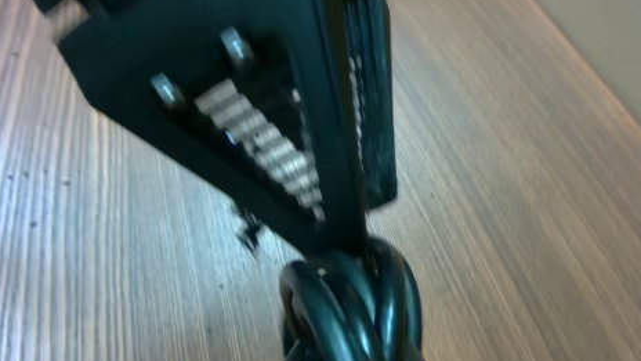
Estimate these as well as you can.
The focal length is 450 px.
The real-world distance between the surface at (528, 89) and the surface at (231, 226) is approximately 13.6in.
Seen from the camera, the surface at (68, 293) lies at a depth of 12.7in.
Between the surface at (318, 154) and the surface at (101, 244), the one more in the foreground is the surface at (318, 154).
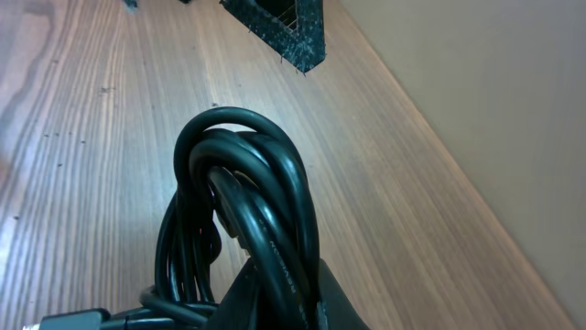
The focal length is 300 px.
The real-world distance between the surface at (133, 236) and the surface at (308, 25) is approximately 11.3in.
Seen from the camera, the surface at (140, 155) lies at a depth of 14.9in.
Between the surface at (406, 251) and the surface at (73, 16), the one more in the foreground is the surface at (406, 251).
